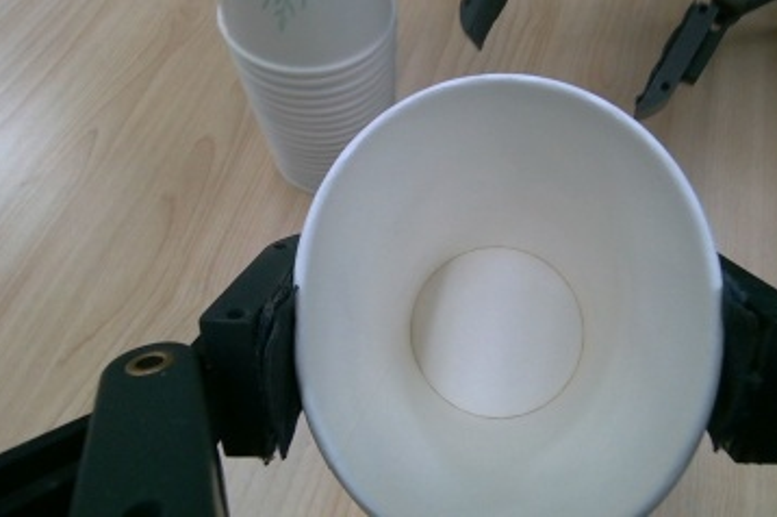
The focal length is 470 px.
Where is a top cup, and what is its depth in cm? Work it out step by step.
Location: (307, 35)
Endpoints: (224, 36), (387, 36)
Span in pixels = 387 - 224 = 163 px
Physical span ≈ 6.3 cm
Depth = focal length × physical span / span in pixels = 470 × 6.3 / 163 = 18.2 cm
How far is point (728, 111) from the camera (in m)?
0.312
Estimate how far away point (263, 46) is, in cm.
17.4
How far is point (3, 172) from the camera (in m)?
0.260
